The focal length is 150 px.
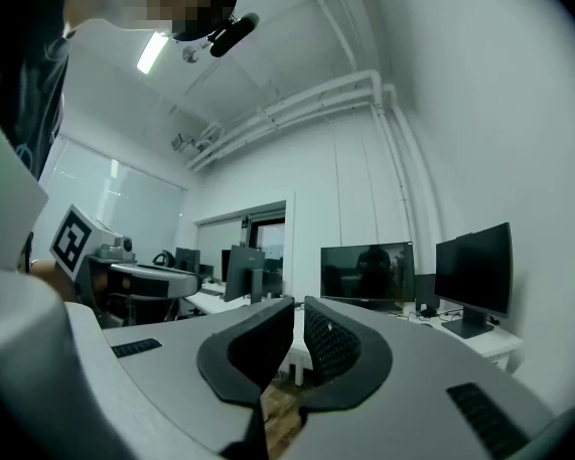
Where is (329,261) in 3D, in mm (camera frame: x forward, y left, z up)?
(1047, -299, -224)

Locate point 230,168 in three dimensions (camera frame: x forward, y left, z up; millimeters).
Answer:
(2528, 1038, 1093)

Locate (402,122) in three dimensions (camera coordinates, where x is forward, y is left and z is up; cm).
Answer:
(105.6, -111.6, 105.2)

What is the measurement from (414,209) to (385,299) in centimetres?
72.3

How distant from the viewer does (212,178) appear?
2.815 metres

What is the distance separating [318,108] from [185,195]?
2842 millimetres

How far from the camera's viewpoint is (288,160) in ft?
5.901

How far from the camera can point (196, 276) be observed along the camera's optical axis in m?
0.159

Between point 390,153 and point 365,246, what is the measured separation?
34.80 inches

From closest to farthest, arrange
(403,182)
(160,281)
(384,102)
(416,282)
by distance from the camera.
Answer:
(160,281) < (416,282) < (403,182) < (384,102)

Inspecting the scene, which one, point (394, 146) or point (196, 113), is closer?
point (394, 146)

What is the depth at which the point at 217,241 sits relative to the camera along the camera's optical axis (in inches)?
98.06

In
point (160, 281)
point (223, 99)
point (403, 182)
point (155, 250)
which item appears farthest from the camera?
point (155, 250)

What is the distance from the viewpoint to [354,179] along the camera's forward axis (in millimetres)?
1302

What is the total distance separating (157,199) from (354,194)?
3.170 metres

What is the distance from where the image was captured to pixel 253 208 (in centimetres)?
198.0

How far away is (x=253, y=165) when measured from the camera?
85.40 inches

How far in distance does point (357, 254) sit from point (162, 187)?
329.9cm

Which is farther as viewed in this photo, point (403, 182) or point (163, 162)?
point (163, 162)

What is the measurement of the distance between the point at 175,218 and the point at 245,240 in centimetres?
164.1

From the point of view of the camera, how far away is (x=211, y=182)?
2.799 m

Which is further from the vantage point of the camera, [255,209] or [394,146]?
[255,209]

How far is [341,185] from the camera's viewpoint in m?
1.358
